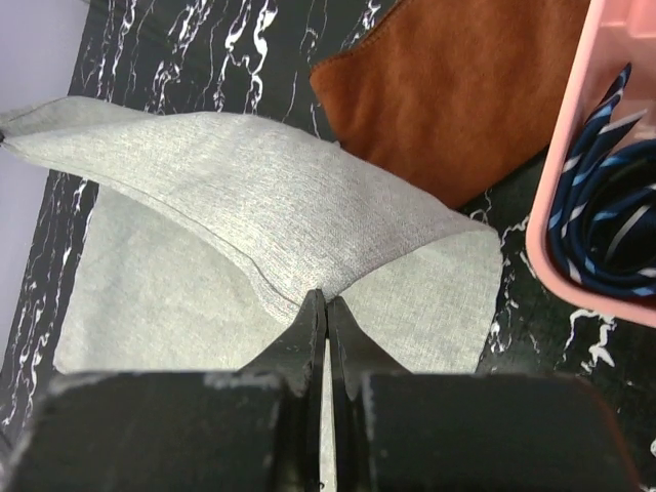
Query: closest to cam between pixel [303, 154] and pixel [427, 302]?
Result: pixel [303, 154]
Query: How much more depth does pixel [117, 278] have than pixel [508, 127], in m? Number only.
Result: 0.230
Query: dist pixel [117, 278] to pixel [303, 154], in m? Number only.
Result: 0.378
Query: I want to know how far pixel [332, 257] is from the camera. Report lengths in m. Number only.
Result: 0.156
Query: Pixel [264, 52] and pixel [640, 46]: which of them is farther from the lens?
Result: pixel [264, 52]
